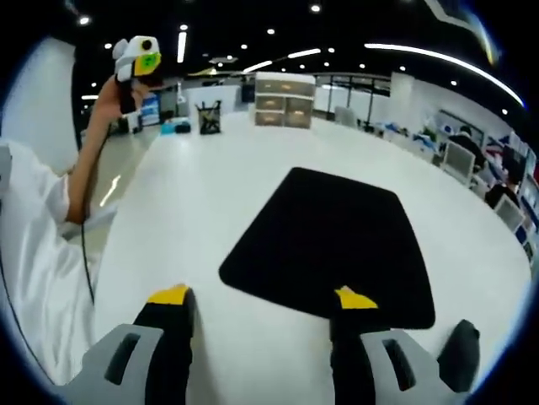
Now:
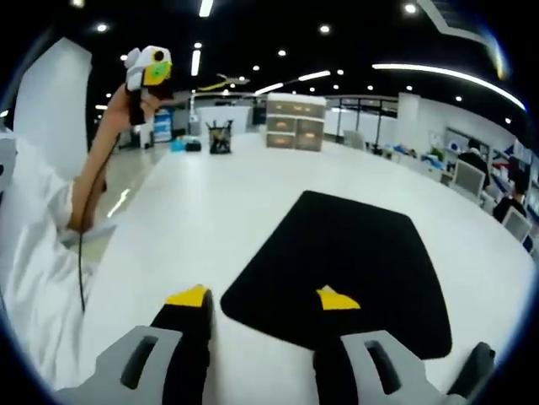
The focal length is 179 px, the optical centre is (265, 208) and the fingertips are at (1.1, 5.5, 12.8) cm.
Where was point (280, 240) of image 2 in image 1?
[272, 215]
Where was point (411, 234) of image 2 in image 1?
[397, 211]
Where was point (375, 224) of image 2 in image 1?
[362, 200]
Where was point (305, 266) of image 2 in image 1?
[297, 240]
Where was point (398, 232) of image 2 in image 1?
[385, 209]
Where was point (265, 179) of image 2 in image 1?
[256, 157]
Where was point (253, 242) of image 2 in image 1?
[248, 215]
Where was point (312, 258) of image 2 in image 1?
[303, 233]
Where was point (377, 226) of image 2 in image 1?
[364, 202]
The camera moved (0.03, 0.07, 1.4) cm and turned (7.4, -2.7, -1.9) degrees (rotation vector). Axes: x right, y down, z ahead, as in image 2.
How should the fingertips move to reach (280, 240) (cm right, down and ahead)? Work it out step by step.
Same point in image 1: (272, 215)
Lens distortion: small
With the camera's turn undone = (272, 215) rotated by (-7.4, 2.7, 1.9) degrees = (280, 239)
Parallax in y = 239 - 240 = -1 px, too small to triangulate
Estimated depth: about 18.6 cm
Right of the camera = (x - centre x) * depth / focal length = (280 - 265) * 18.6 / 179 = 1.6 cm
Down from the camera = (y - centre y) * depth / focal length = (240 - 208) * 18.6 / 179 = 3.3 cm
Offset = (right, down, depth) - fingertips = (1.6, 3.3, 18.6) - (1.1, 5.5, 12.8) = (0.5, -2.2, 5.8) cm
Between the fingers? no
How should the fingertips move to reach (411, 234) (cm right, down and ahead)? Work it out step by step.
Same point in image 1: (397, 211)
Lens distortion: too large to triangulate
Estimated depth: about 19.4 cm
Right of the camera: about 21.2 cm
Down from the camera: about 3.8 cm
Offset = (right, down, depth) - fingertips = (21.2, 3.8, 19.4) - (1.1, 5.5, 12.8) = (20.1, -1.7, 6.6) cm
Between the fingers? no
